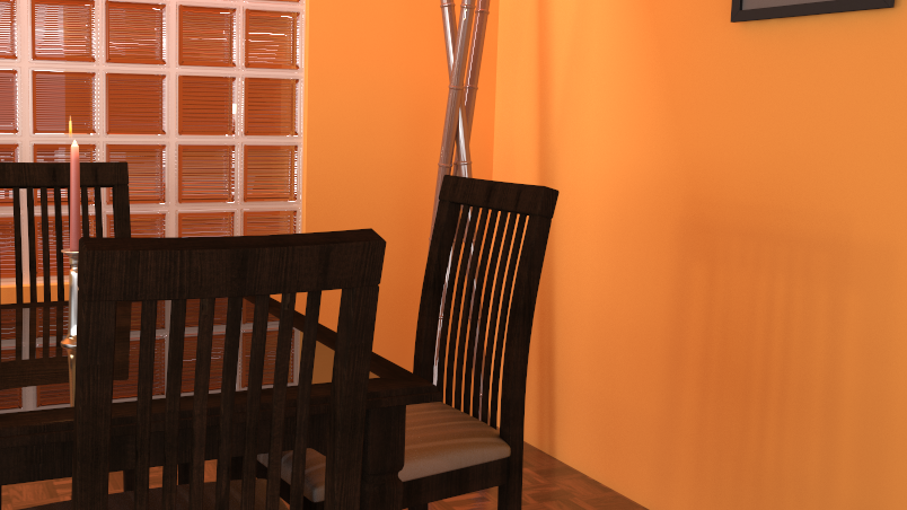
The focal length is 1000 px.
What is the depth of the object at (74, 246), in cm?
140.6
